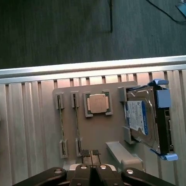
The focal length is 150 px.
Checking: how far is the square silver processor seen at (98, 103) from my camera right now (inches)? I'd say 14.1in.
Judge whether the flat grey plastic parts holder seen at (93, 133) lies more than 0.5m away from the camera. No.
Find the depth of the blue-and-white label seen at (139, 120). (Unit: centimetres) 28.8cm from the camera.
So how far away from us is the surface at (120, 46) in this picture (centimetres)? That's 128.8cm.
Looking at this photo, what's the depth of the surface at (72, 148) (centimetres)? Close to 35.7cm.
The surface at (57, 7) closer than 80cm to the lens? No.
